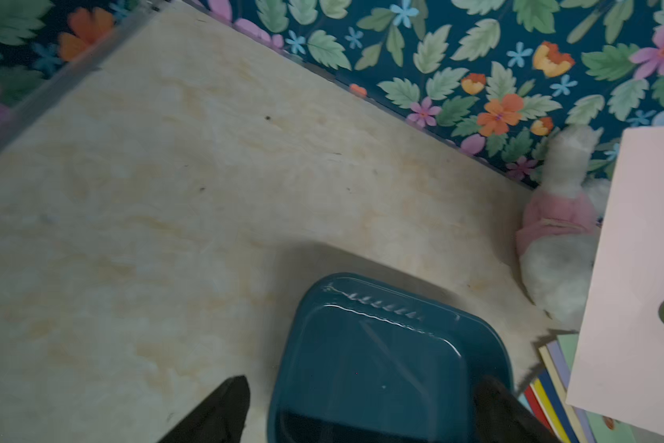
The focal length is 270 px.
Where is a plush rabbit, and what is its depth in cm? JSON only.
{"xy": [556, 239], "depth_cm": 37.6}
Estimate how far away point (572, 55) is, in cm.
39.2
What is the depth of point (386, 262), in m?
0.362
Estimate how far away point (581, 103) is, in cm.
44.0
